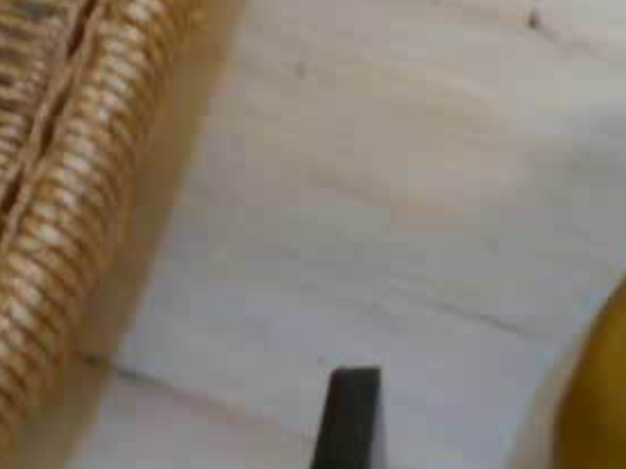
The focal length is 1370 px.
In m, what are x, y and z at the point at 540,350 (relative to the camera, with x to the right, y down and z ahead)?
(0.044, 0.023, 0.266)

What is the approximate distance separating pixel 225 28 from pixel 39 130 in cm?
4.6

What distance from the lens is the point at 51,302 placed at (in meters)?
0.209

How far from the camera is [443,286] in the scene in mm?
273

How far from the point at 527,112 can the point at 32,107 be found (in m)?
0.101

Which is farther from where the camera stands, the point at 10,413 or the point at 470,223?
the point at 470,223

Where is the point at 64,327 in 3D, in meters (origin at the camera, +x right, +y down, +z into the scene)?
(-0.038, 0.014, 0.218)

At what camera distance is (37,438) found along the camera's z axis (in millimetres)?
278

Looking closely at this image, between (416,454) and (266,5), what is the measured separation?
4.02 inches

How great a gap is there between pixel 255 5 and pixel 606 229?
9.1 centimetres

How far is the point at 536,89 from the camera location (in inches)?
11.11

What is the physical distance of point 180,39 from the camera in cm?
23.1

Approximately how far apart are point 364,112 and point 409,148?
0.013 metres

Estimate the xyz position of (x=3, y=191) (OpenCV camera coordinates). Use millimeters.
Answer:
(-61, -9, 277)

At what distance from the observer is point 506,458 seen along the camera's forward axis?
0.262 meters

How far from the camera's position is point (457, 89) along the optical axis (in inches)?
11.22

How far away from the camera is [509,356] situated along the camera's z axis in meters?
0.267

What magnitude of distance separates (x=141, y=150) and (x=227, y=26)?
77 mm

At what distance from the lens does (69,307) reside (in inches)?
8.50
